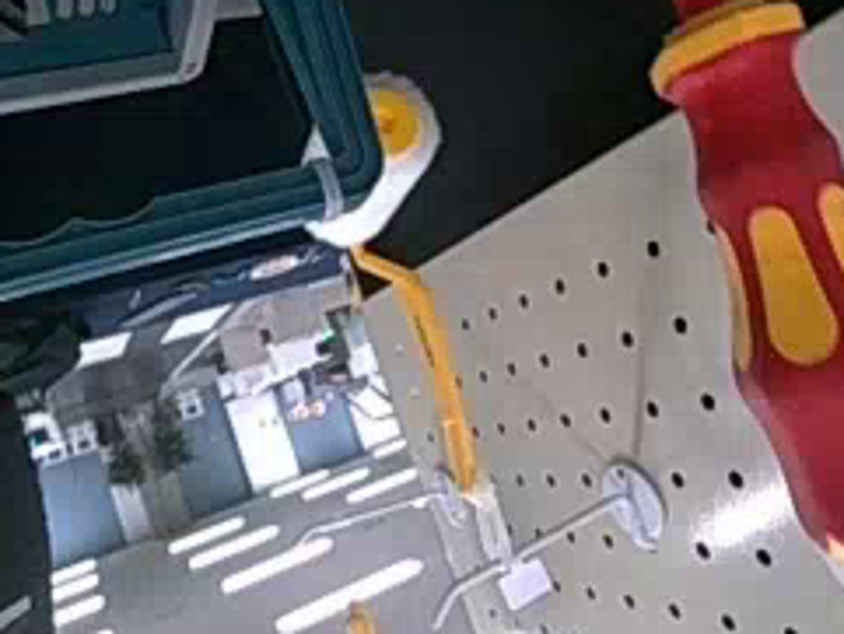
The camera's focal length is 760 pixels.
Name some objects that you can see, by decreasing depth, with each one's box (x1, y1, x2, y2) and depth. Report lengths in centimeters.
metal pegboard hook: [298, 469, 469, 546], 47.6 cm
metal pegboard hook: [434, 459, 665, 630], 31.3 cm
yellow tool: [350, 249, 480, 501], 30.0 cm

